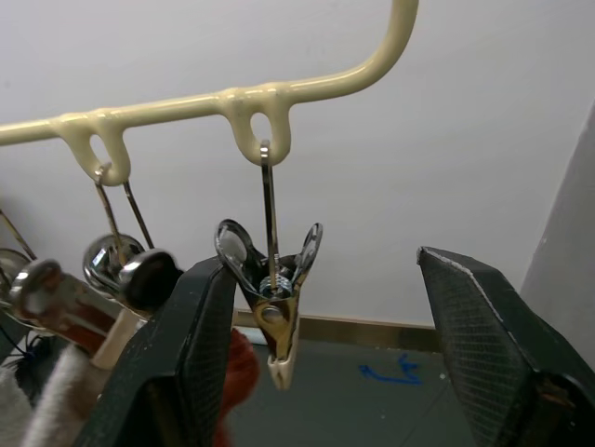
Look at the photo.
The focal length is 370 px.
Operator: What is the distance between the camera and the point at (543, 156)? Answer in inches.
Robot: 26.0 inches.
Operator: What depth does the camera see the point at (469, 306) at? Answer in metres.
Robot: 0.078 metres.
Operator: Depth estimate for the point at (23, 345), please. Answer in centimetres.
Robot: 103.6 centimetres.
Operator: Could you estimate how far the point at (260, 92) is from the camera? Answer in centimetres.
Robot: 11.3 centimetres.
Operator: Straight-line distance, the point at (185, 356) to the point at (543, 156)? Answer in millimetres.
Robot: 773 millimetres.
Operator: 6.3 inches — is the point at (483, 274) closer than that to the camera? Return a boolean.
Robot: True
